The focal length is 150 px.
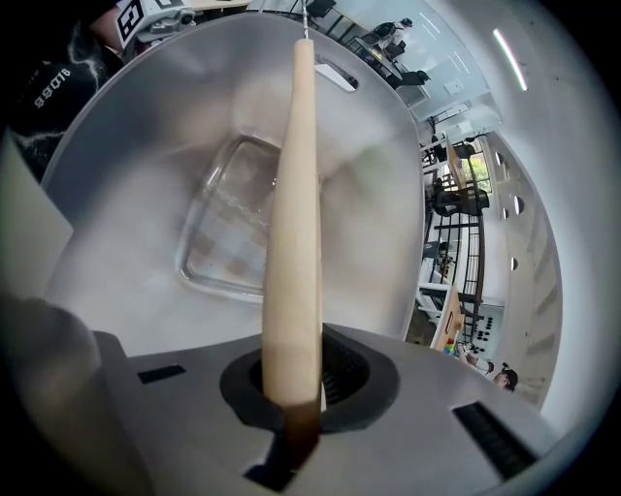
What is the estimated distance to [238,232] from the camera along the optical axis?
250 mm

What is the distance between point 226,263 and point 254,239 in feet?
0.22

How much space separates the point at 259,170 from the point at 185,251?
0.21 m

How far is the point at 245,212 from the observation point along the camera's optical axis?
256mm

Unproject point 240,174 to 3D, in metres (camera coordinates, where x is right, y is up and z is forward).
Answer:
(-0.143, 0.148, 0.252)

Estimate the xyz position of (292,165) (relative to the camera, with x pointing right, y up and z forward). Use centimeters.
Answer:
(-1.2, 5.0, 7.8)

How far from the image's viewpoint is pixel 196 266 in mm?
217

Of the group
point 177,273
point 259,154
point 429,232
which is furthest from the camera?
point 429,232

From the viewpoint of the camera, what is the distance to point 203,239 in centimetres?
22.3

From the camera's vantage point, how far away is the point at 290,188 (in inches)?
2.95

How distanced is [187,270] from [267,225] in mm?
168

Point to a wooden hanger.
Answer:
(293, 194)

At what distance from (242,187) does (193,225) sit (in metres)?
0.11

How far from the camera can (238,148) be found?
24.5cm

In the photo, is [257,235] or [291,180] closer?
[291,180]

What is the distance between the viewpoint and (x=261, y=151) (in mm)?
267

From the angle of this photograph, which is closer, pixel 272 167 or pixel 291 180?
pixel 291 180

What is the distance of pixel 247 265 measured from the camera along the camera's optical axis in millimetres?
256
